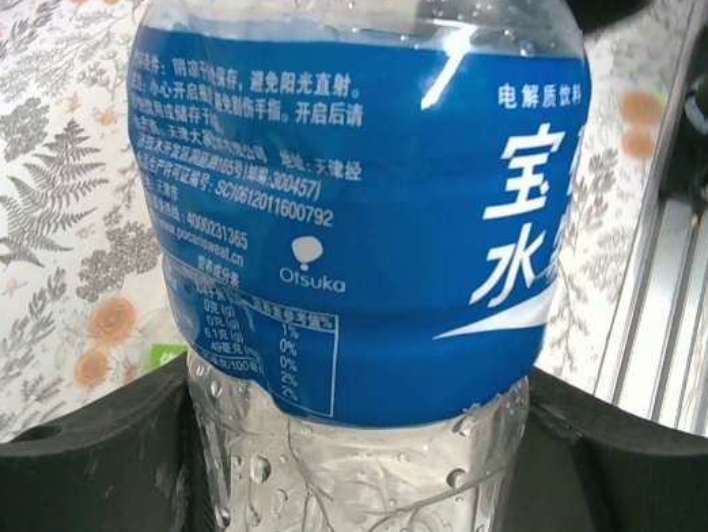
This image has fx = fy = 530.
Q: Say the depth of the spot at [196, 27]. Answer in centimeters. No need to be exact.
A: 6 cm from the camera.
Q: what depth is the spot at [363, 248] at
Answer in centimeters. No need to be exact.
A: Approximately 6 cm.
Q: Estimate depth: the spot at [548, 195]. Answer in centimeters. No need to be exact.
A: About 7 cm.
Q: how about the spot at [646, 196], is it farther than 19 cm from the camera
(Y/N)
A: Y
